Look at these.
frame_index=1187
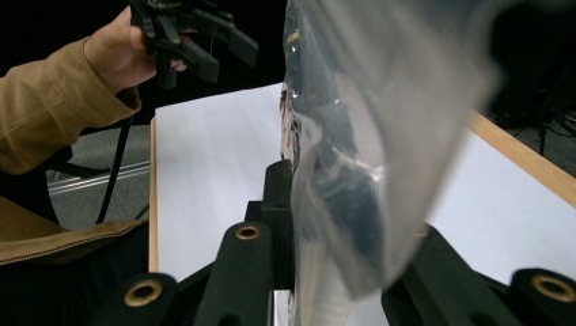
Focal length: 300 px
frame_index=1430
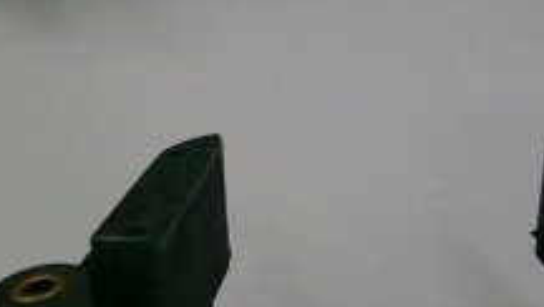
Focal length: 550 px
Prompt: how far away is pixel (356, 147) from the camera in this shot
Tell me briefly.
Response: Depth: 23.2 cm.

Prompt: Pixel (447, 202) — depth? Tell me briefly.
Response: The depth is 20.5 cm.

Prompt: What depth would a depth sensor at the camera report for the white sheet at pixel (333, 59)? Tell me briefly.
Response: 28.5 cm from the camera.

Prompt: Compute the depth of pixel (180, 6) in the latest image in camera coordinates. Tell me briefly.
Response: About 33.6 cm.

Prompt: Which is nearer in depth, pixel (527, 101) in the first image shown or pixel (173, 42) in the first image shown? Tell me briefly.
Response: Should be pixel (173, 42) in the first image shown.

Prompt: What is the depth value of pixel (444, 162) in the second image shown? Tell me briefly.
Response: I'd estimate 22.2 cm.

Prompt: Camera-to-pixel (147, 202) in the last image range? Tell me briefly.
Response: 7.8 cm, roughly.

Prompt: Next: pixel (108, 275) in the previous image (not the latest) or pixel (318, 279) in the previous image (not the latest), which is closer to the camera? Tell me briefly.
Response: It's pixel (318, 279) in the previous image (not the latest).

